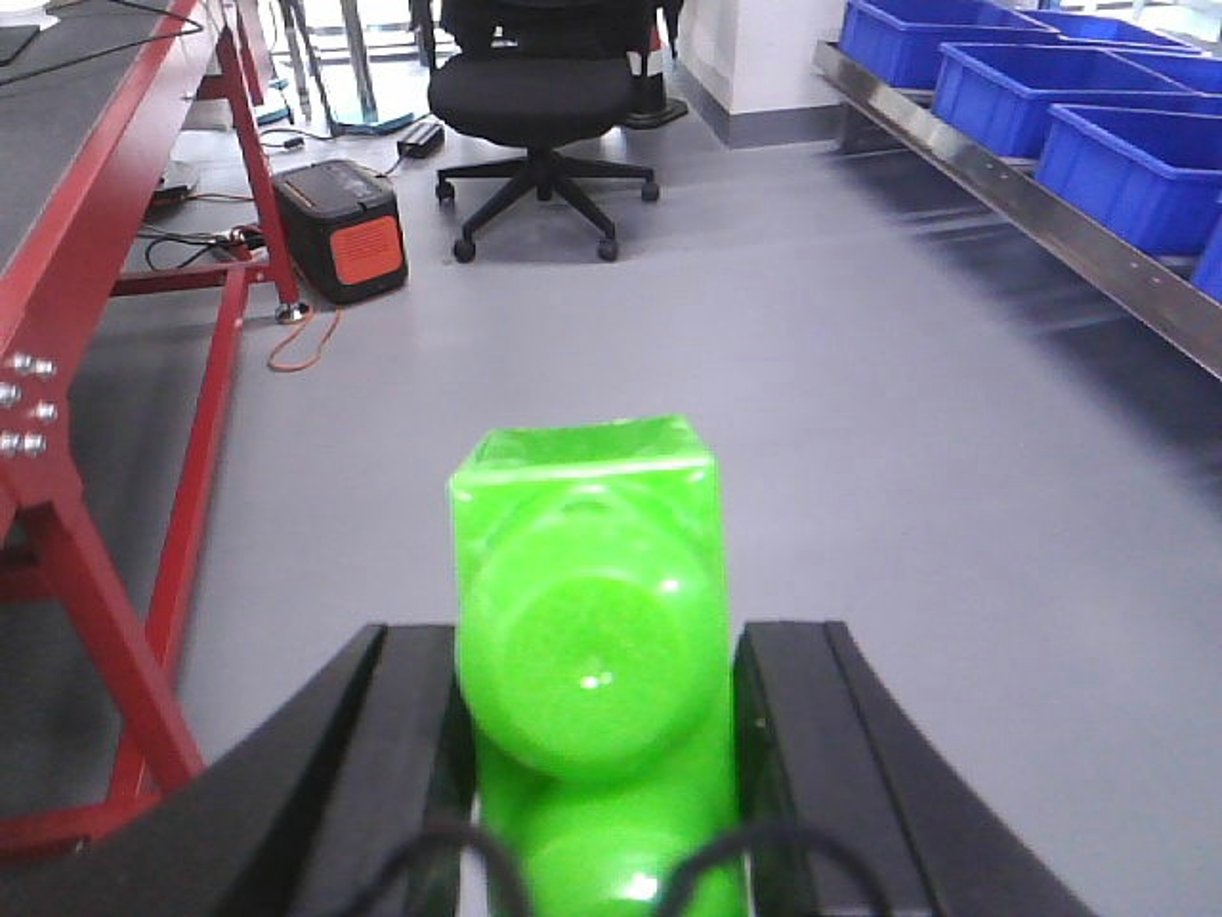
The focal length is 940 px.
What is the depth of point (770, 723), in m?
0.092
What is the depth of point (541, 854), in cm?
9.3
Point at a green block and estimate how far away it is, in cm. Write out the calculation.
Location: (589, 575)
Edges: (457, 679), (732, 660)
Size in the image = √((732 - 457)² + (679 - 660)²) = 276 px
Physical size ≈ 2.8 cm
Depth = focal length · physical size / size in the image = 940 · 2.8 / 276 = 9.5 cm
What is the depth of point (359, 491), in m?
1.774
